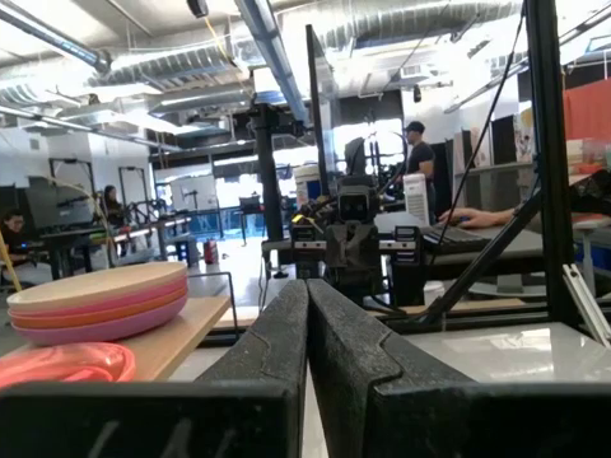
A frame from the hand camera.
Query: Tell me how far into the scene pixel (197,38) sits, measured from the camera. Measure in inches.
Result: 163.3 inches
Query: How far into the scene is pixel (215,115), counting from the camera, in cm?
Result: 560.9 centimetres
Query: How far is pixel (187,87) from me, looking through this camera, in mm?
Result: 5237 millimetres
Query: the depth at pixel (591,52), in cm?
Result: 479.0 centimetres
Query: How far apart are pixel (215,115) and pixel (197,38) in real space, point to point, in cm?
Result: 151.6 centimetres
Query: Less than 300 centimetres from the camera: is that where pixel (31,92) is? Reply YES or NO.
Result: NO
